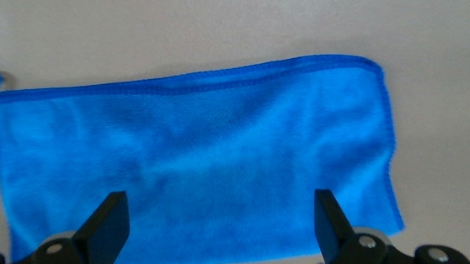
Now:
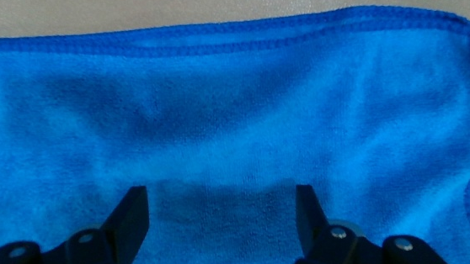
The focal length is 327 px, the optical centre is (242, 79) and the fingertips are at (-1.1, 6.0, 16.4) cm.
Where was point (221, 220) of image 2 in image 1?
[224, 197]
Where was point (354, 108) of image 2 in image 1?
[306, 120]
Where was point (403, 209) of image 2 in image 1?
[341, 184]
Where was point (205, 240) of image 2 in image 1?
[214, 211]
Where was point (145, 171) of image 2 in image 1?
[174, 167]
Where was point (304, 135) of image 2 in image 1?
[275, 139]
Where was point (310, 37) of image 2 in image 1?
[274, 77]
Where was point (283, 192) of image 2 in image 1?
[264, 177]
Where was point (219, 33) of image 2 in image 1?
[217, 76]
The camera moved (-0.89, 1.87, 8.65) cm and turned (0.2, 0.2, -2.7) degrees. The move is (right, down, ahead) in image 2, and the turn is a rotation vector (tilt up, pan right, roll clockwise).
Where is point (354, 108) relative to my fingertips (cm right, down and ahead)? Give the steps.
Match in image 1: (306, 120)
Lens distortion: small
With the camera's turn undone = (306, 120) rotated by (-0.2, -0.2, 2.7) degrees = (303, 124)
Disparity in x = 303 - 354 = -51 px
Pixels from centre = 303 - 242 = 61 px
Depth = (focal length · move right - pixels from centre · move ahead) / disparity = (327 · (-0.89) - 61 · 8.65) / (-51) = (-291.03 - 527.65) / (-51) = -818.68 / (-51) = 16.1 cm
Right of the camera = (x - centre x) · depth / focal length = (354 - 242) · 16.1 / 327 = 5.5 cm
Down from the camera = (y - centre y) · depth / focal length = (108 - 79) · 16.1 / 327 = 1.4 cm
Offset = (right, down, depth) - fingertips = (5.5, 1.4, 16.1) - (-1.1, 6.0, 16.4) = (6.6, -4.6, -0.3) cm
Between the fingers? no
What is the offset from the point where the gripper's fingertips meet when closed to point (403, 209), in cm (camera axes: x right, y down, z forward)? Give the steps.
Match in image 1: (341, 184)
Lens distortion: small
With the camera's turn undone = (341, 184) rotated by (-0.2, -0.2, 2.7) degrees = (335, 190)
Disparity in x = 335 - 403 = -68 px
Pixels from centre = 335 - 242 = 93 px
Depth = (focal length · move right - pixels from centre · move ahead) / disparity = (327 · (-0.89) - 93 · 8.65) / (-68) = (-291.03 - 804.45) / (-68) = -1095.48 / (-68) = 16.1 cm
Right of the camera = (x - centre x) · depth / focal length = (403 - 242) · 16.1 / 327 = 7.9 cm
Down from the camera = (y - centre y) · depth / focal length = (209 - 79) · 16.1 / 327 = 6.4 cm
Offset = (right, down, depth) - fingertips = (7.9, 6.4, 16.1) - (-1.1, 6.0, 16.4) = (9.0, 0.4, -0.3) cm
Between the fingers? no
